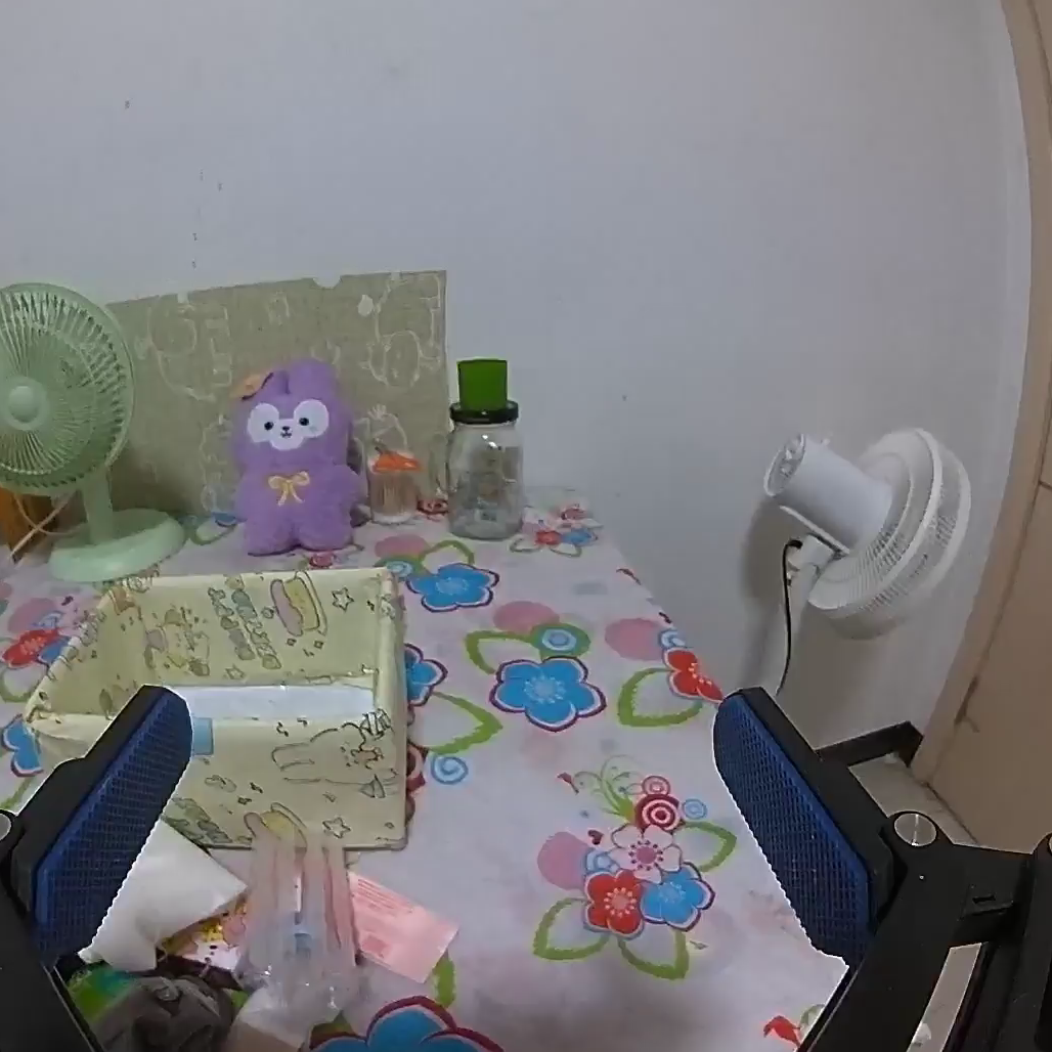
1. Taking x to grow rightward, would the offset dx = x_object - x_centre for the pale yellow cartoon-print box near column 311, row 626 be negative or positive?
Negative
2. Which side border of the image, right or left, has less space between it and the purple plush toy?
Left
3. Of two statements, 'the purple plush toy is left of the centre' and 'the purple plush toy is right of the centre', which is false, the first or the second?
The second
